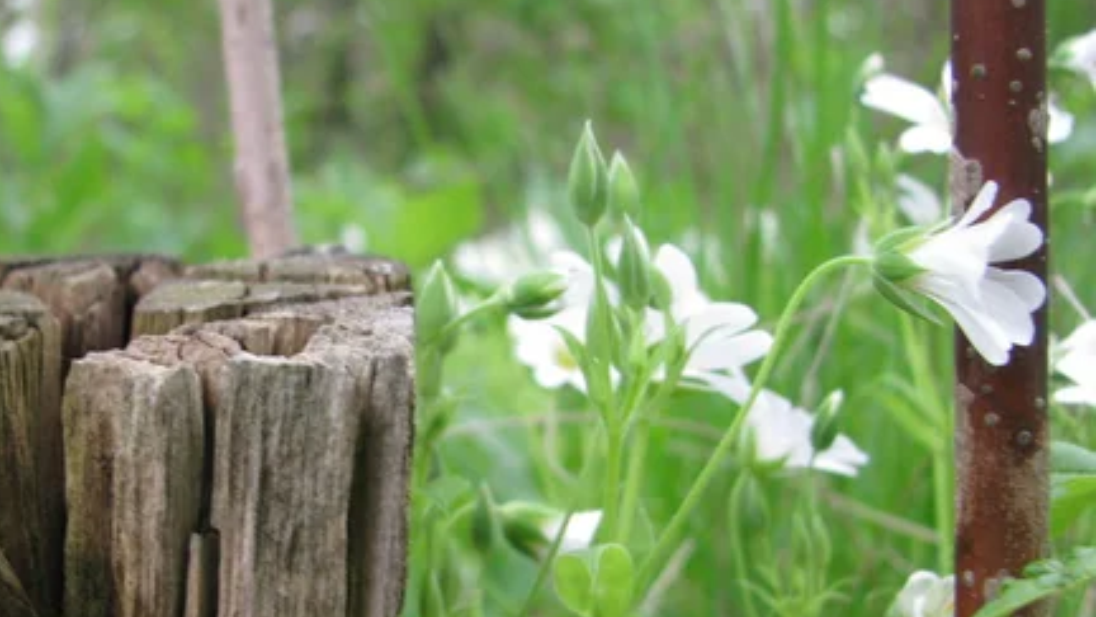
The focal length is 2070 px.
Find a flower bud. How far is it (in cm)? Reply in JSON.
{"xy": [589, 179], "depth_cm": 21.3}
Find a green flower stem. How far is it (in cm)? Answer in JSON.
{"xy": [739, 420], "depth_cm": 19.8}
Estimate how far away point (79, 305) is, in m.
0.241
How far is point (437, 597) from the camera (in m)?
0.223
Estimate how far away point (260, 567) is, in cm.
19.2
